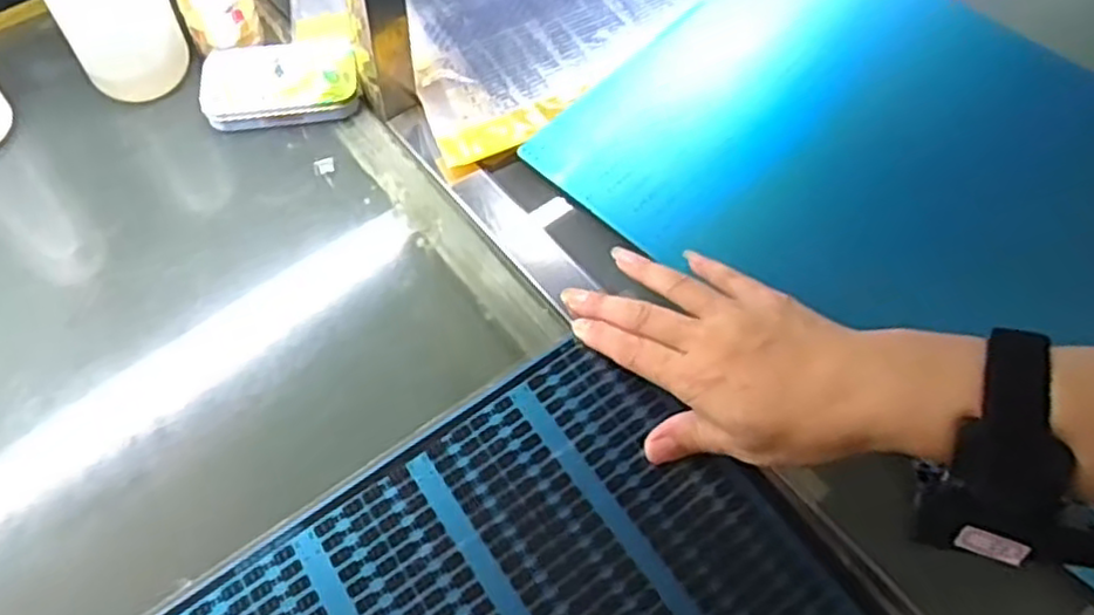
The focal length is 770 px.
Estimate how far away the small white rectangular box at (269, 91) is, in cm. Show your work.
Edges: (199, 94), (359, 76)
True span ≈ 11.9 cm
Span in pixels = √((359 - 199)² + (94 - 76)²) = 161 px
Distance = focal length · true span / span in pixels = 770 · 11.9 / 161 = 56.9 cm
